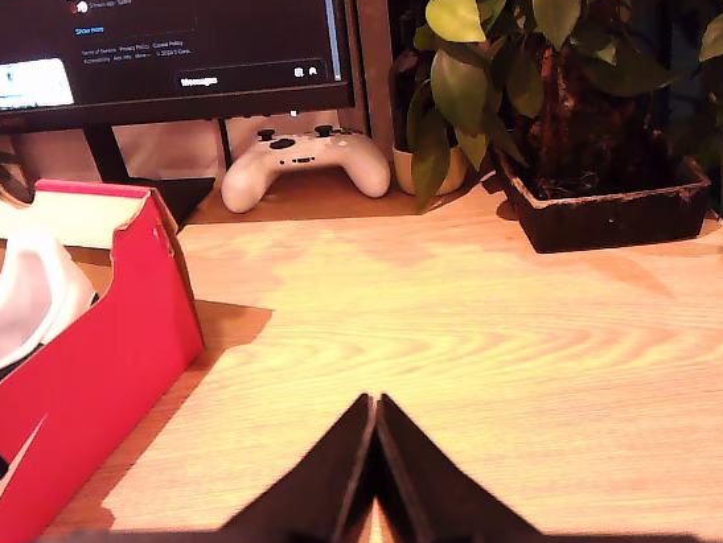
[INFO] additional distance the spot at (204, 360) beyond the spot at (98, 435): 75 millimetres
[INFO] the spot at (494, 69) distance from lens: 414 millimetres
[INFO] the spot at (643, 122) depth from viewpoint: 474 millimetres
